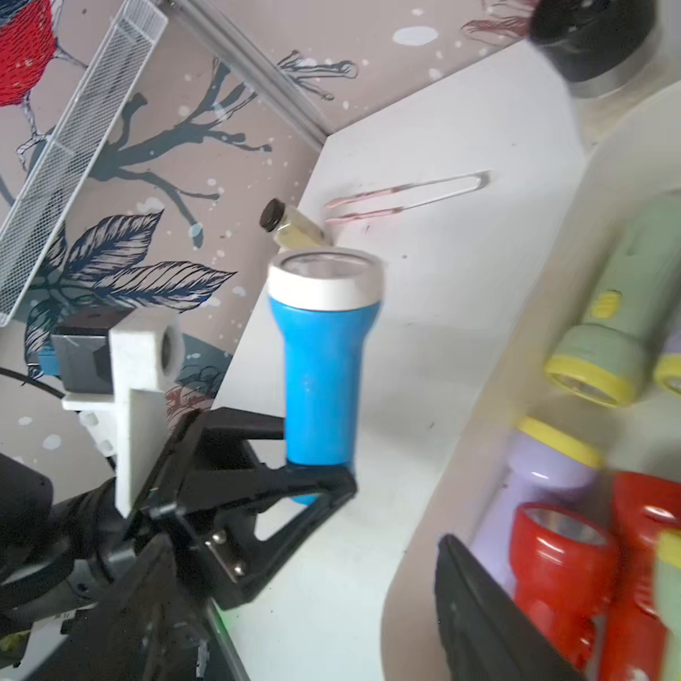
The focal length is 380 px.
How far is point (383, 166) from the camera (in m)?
0.55
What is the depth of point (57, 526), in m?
0.20
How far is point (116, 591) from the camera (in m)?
0.07
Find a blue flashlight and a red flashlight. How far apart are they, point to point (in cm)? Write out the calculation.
Blue flashlight: at (324, 285), depth: about 14.1 cm
Red flashlight: at (563, 557), depth: about 17.9 cm
Offset across the image: about 16.1 cm
Depth offset = 17.9 - 14.1 = 3.8 cm
Distance = sqrt(offset across the image^2 + depth offset^2) = sqrt(16.1^2 + 3.8^2) = 16.5 cm
